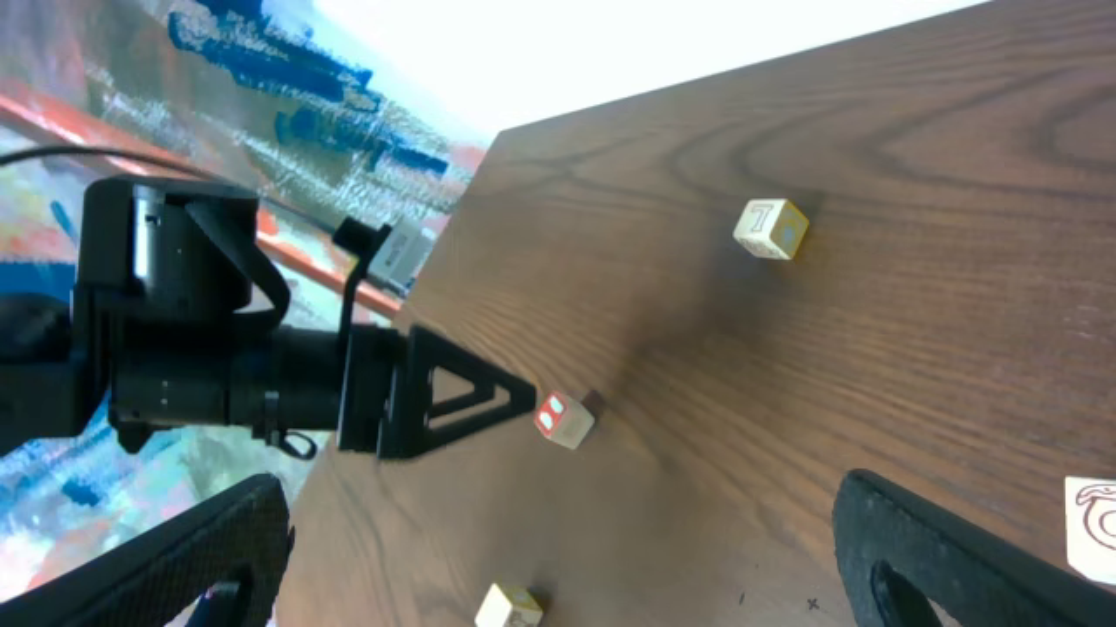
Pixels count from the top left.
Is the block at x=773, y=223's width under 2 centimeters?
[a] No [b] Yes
a
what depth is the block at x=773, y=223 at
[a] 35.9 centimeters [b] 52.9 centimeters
a
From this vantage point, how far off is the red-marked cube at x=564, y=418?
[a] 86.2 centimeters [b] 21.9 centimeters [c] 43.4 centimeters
c
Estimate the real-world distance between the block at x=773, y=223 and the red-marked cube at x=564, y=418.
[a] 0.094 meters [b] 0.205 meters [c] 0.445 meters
b
